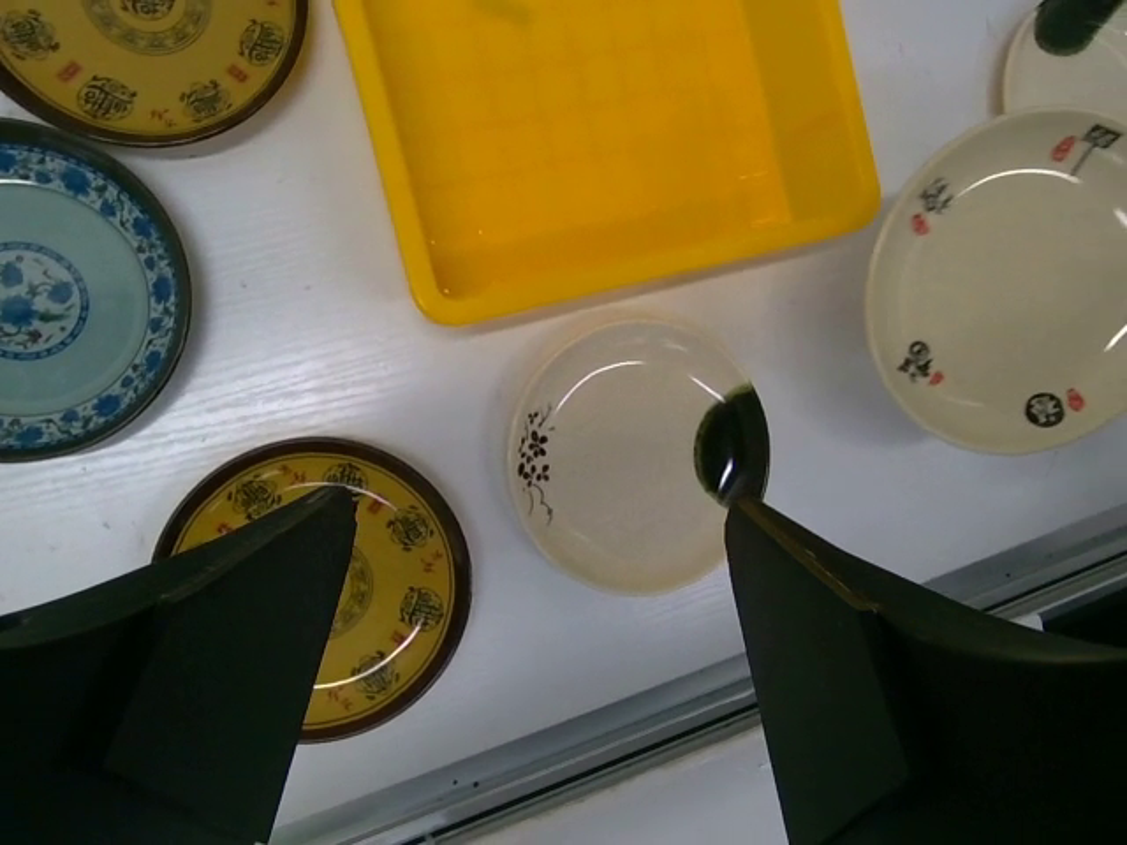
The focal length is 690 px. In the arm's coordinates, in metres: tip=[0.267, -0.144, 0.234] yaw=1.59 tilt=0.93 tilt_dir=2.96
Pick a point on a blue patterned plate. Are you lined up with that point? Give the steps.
Blue patterned plate: at (95, 289)
Going straight down, the gripper lands at: (442, 466)
Error right in the picture ≈ -0.163 m
Error up in the picture ≈ 0.083 m
Picture right, in the arm's axes = (cos(yaw), sin(yaw)) = (cos(1.59), sin(1.59)) = (-0.019, 1.000)
Picture up, in the arm's axes = (-sin(yaw), cos(yaw)) = (-1.000, -0.019)
Move = error right × picture right + error up × picture up = -0.163 × (-0.019, 1.000) + 0.083 × (-1.000, -0.019) = (-0.080, -0.165) m
Target = tip + move = (0.267, -0.144) + (-0.080, -0.165) = (0.187, -0.309) m
Length of the move = √((-0.080)² + (-0.165)²) = 0.183 m
Lined up (within 0.02 m)? 0.183 ≥ 0.02, so no
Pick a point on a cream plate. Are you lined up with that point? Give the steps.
Cream plate: at (995, 307)
Going straight down, the gripper lands at: (442, 466)
Error right in the picture ≈ 0.245 m
Error up in the picture ≈ 0.078 m
Picture right, in the arm's axes = (cos(yaw), sin(yaw)) = (cos(1.59), sin(1.59)) = (-0.019, 1.000)
Picture up, in the arm's axes = (-sin(yaw), cos(yaw)) = (-1.000, -0.019)
Move = error right × picture right + error up × picture up = 0.245 × (-0.019, 1.000) + 0.078 × (-1.000, -0.019) = (-0.083, 0.244) m
Target = tip + move = (0.267, -0.144) + (-0.083, 0.244) = (0.184, 0.100) m
Length of the move = √((-0.083)² + 0.244²) = 0.258 m
Lined up (within 0.02 m)? 0.258 ≥ 0.02, so no
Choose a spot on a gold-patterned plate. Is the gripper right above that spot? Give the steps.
Gold-patterned plate: at (405, 599)
Going straight down, the gripper lands at: (442, 466)
Error right in the picture ≈ -0.018 m
Error up in the picture ≈ -0.071 m
Picture right, in the arm's axes = (cos(yaw), sin(yaw)) = (cos(1.59), sin(1.59)) = (-0.019, 1.000)
Picture up, in the arm's axes = (-sin(yaw), cos(yaw)) = (-1.000, -0.019)
Move = error right × picture right + error up × picture up = -0.018 × (-0.019, 1.000) + (-0.071) × (-1.000, -0.019) = (0.071, -0.017) m
Target = tip + move = (0.267, -0.144) + (0.071, -0.017) = (0.338, -0.161) m
Length of the move = √(0.071² + (-0.017)²) = 0.073 m
Lined up (within 0.02 m)? 0.073 ≥ 0.02, so no
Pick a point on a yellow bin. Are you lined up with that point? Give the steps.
Yellow bin: at (576, 148)
Going straight down, the gripper lands at: (442, 466)
Error right in the picture ≈ 0.070 m
Error up in the picture ≈ 0.175 m
Picture right, in the arm's axes = (cos(yaw), sin(yaw)) = (cos(1.59), sin(1.59)) = (-0.019, 1.000)
Picture up, in the arm's axes = (-sin(yaw), cos(yaw)) = (-1.000, -0.019)
Move = error right × picture right + error up × picture up = 0.070 × (-0.019, 1.000) + 0.175 × (-1.000, -0.019) = (-0.176, 0.067) m
Target = tip + move = (0.267, -0.144) + (-0.176, 0.067) = (0.091, -0.077) m
Length of the move = √((-0.176)² + 0.067²) = 0.188 m
Lined up (within 0.02 m)? 0.188 ≥ 0.02, so no
